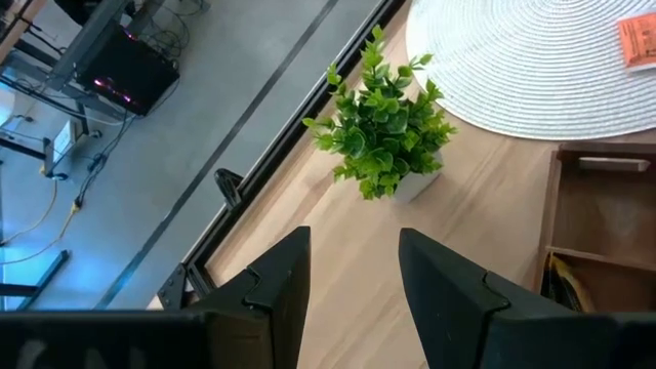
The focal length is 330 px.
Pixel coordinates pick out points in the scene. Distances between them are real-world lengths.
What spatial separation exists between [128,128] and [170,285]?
2.718 meters

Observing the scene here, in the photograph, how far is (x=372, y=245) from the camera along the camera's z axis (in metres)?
0.375

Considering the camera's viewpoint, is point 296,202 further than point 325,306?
Yes

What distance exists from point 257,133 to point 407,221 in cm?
167.1

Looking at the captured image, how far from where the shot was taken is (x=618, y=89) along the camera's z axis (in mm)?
303

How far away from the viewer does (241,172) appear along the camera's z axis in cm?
187.5

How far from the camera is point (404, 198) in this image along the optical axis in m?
0.354

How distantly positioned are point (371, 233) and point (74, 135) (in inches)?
135.39

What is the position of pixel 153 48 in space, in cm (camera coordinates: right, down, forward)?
(-142.6, -111.5, 265.0)

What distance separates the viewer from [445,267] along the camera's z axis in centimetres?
7.7

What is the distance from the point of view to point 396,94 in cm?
26.5

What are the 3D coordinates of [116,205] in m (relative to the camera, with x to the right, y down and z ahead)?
(-1.561, 0.134, 2.402)

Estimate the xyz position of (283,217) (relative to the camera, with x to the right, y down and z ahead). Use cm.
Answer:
(-6.4, 4.2, 45.2)

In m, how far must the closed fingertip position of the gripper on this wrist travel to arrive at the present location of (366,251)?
0.273

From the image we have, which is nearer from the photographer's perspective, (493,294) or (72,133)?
(493,294)

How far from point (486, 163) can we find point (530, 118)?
0.062m

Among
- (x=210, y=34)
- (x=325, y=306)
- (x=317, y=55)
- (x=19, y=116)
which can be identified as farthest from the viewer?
(x=19, y=116)

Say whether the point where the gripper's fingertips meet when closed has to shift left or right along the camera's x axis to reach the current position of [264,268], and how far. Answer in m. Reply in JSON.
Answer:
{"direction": "left", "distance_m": 0.025}

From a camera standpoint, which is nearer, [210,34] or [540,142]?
[540,142]

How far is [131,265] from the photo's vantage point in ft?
6.788

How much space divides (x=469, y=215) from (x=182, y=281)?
1.291ft

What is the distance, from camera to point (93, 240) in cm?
237.9

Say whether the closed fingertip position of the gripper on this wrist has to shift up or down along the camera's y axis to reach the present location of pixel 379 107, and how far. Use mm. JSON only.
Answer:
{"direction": "up", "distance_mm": 78}

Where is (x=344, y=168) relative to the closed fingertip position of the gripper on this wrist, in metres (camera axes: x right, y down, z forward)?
(0.003, -0.036, 0.192)

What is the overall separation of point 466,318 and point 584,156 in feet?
0.857

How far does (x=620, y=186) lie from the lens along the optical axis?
0.897 ft

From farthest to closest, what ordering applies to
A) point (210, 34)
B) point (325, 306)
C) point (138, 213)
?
1. point (210, 34)
2. point (138, 213)
3. point (325, 306)
